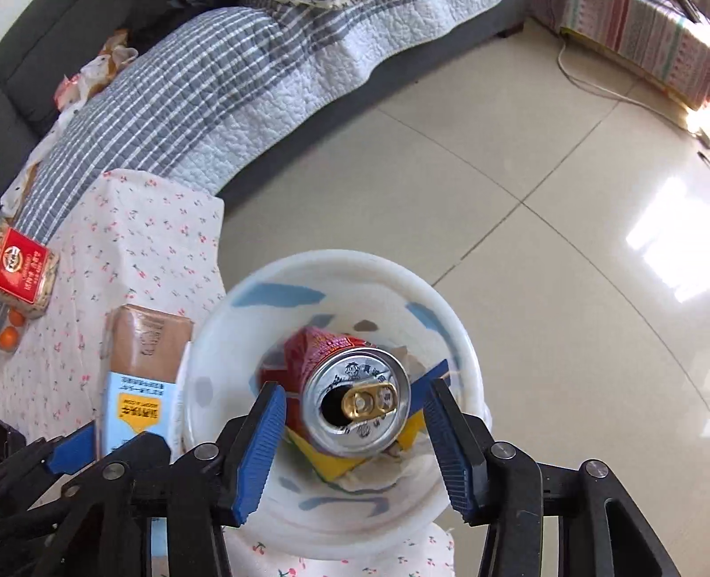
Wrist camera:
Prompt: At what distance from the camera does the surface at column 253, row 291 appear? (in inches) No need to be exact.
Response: The depth is 8 in.

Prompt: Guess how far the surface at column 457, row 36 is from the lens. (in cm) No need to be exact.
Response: I'd estimate 58 cm.

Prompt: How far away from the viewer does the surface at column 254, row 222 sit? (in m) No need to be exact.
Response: Its depth is about 0.63 m.

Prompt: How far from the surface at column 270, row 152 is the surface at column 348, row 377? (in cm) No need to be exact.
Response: Approximately 56 cm.

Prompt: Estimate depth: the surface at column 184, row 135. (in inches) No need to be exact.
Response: Close to 16 in.

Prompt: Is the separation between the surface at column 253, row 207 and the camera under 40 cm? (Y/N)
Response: N

